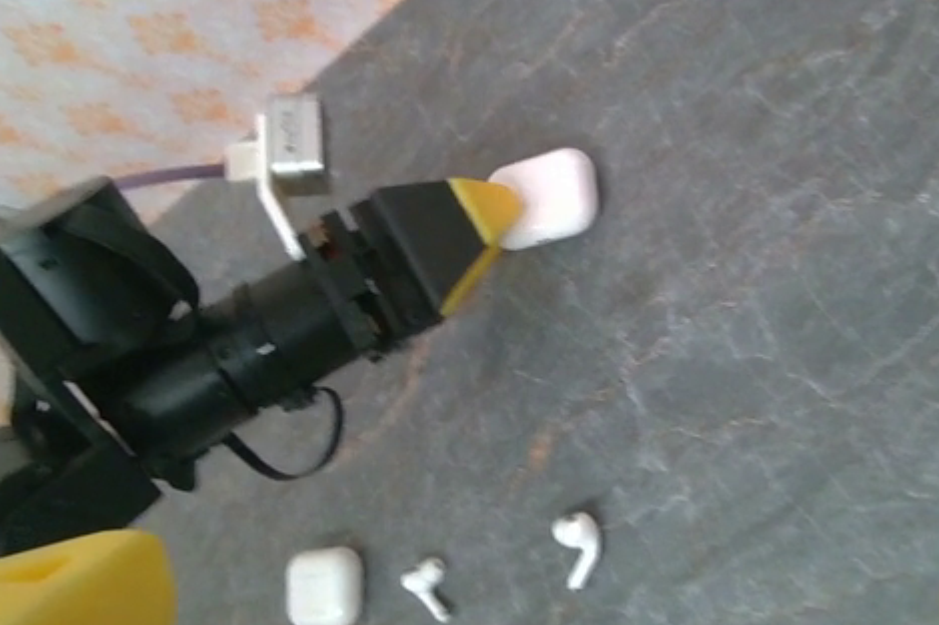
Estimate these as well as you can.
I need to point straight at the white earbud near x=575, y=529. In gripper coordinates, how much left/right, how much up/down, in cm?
right 0.9 and down 17.9
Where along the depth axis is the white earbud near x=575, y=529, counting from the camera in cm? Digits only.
34.3
